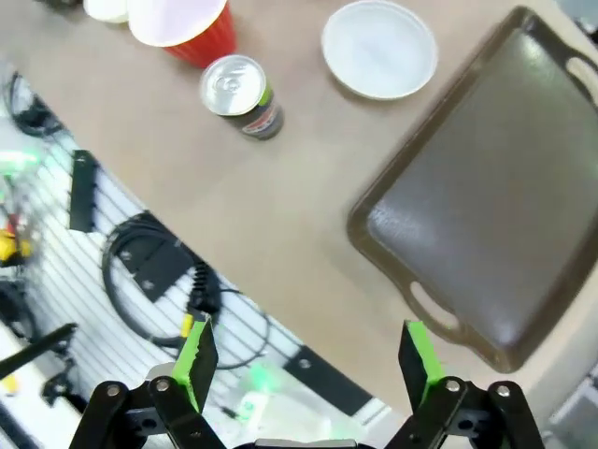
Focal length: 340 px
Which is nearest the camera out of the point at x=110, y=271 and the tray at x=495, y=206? the tray at x=495, y=206
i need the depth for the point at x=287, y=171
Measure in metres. 0.359 m
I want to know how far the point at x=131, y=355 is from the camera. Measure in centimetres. 57.2 cm
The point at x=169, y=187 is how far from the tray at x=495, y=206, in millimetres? 375 mm
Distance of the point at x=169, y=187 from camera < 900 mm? yes
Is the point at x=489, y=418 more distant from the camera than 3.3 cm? yes
